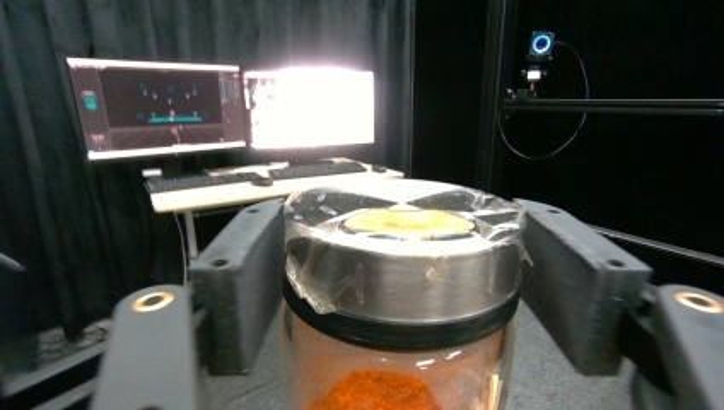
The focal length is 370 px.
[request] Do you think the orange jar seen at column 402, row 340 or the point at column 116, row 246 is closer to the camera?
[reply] Closer: the orange jar seen at column 402, row 340
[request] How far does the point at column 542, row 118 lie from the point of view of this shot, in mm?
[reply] It's roughly 1287 millimeters from the lens.
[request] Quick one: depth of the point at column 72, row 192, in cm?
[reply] 161.7 centimeters.
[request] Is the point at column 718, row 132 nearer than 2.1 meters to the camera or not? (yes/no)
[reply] yes
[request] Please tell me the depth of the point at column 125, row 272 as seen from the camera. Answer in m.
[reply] Close to 1.797 meters.
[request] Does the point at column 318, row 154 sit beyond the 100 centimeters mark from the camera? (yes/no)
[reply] yes
